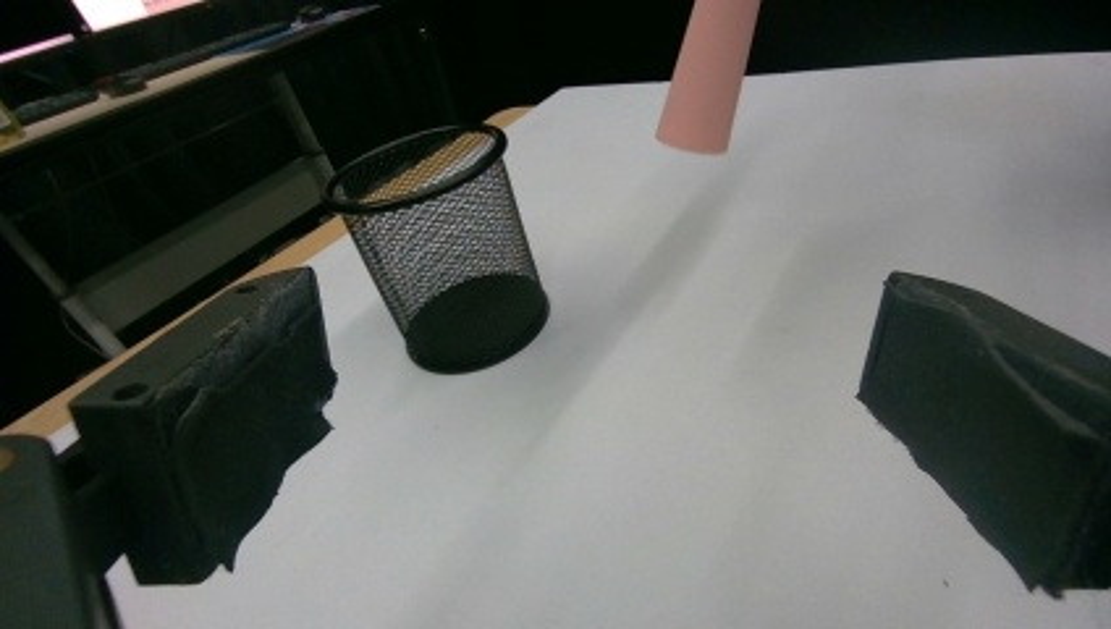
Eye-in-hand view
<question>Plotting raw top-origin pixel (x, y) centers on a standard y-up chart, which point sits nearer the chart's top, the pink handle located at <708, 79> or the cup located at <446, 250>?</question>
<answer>the cup</answer>
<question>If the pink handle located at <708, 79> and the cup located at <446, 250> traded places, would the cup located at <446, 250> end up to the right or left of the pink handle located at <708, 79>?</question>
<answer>right</answer>
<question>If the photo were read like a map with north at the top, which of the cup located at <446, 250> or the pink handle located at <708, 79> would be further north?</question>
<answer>the pink handle</answer>
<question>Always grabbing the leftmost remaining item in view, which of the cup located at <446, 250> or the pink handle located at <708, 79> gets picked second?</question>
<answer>the pink handle</answer>
